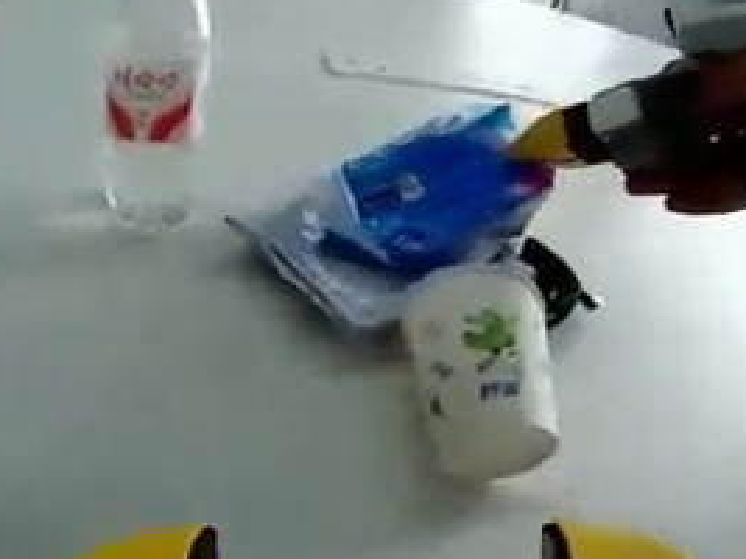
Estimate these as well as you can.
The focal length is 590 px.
Prompt: Is the white cup at (481, 367) narrower than a width of 7.2cm?
Response: yes

Prompt: If the robot picked up the paler packet at (300, 247), which horizontal direction would it need to carry it to reach the white cup at (481, 367)?
Response: right

Prompt: The blue packet at (420, 194) doesn't move. Which way, right or left, does the paler packet at (300, 247) need to travel in the image to reach it?
Response: right

